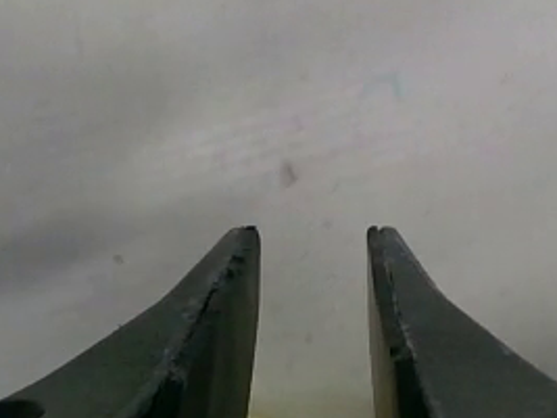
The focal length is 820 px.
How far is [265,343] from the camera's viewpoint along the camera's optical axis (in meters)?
0.235

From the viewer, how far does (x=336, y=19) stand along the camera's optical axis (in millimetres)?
219

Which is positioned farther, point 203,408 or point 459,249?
point 459,249

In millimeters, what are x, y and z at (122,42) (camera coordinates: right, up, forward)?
(-38, 40, 198)

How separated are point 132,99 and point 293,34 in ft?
0.150

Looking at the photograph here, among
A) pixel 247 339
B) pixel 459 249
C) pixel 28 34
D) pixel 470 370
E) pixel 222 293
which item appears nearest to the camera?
pixel 470 370

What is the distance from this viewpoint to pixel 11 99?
191 millimetres

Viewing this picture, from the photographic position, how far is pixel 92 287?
21.1cm

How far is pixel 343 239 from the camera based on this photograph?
23.7 cm

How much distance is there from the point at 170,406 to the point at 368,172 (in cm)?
16.2

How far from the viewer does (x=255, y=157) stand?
219 millimetres

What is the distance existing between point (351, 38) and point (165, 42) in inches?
2.06

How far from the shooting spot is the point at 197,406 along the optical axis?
0.091 m

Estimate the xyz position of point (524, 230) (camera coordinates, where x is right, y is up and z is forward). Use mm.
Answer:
(81, -7, 264)

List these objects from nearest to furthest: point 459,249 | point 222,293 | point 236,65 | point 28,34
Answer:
point 222,293, point 28,34, point 236,65, point 459,249

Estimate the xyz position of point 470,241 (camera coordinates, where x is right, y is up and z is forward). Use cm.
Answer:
(6.1, -1.0, 25.6)

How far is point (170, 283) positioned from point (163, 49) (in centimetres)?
6.0

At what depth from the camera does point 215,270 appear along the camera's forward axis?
12.1cm

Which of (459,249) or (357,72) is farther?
(459,249)

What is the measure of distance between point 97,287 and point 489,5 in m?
0.138

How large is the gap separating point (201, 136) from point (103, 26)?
0.037 m

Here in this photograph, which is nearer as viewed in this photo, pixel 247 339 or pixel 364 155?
pixel 247 339

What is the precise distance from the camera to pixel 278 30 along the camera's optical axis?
212 mm
